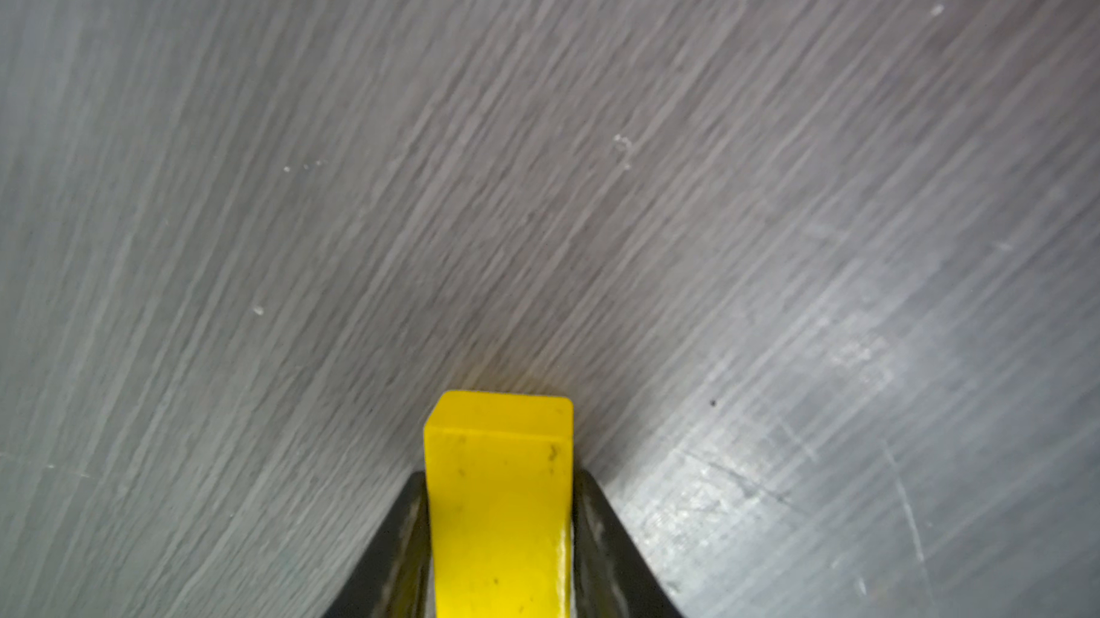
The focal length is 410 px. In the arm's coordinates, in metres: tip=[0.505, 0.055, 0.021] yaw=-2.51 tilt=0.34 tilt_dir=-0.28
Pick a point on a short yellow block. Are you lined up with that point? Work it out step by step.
Short yellow block: at (498, 440)
Spot straight below the gripper: (513, 489)
Error right in the image ≈ -0.001 m
Error up in the image ≈ 0.019 m
Image right, in the arm's axes = (cos(yaw), sin(yaw)) = (cos(-2.51), sin(-2.51)) = (-0.807, -0.590)
Image up, in the arm's axes = (-sin(yaw), cos(yaw)) = (0.590, -0.807)
Move = error right · image right + error up · image up = -0.001 · (-0.807, -0.590) + 0.019 · (0.590, -0.807) = (0.012, -0.015) m
Target = tip + move = (0.505, 0.055) + (0.012, -0.015) = (0.517, 0.040) m
Length of the move = √(0.012² + (-0.015)²) = 0.019 m
Lined up (within 0.02 m)? 0.019 < 0.02, so yes
